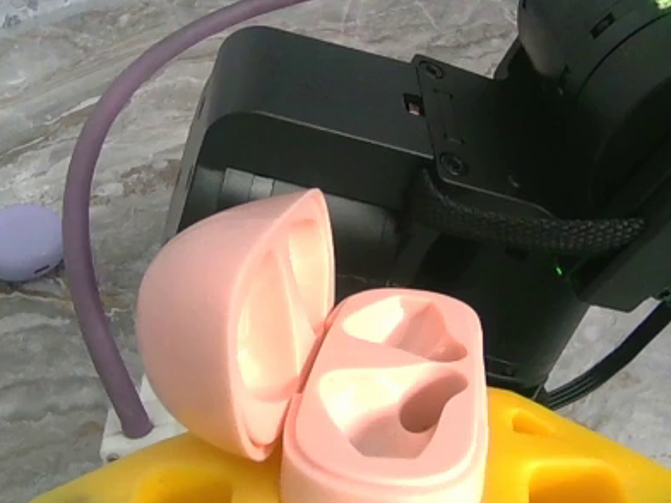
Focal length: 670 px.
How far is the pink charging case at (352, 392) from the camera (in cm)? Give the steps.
True size ≈ 3.5 cm
Edge pixels: (154, 392), (485, 392)
Size in the image = 485 - 154 = 331 px
Depth = focal length × true size / size in the image = 670 × 3.5 / 331 = 7.1 cm
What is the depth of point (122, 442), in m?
0.197
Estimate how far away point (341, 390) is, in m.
0.073
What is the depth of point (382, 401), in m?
0.075
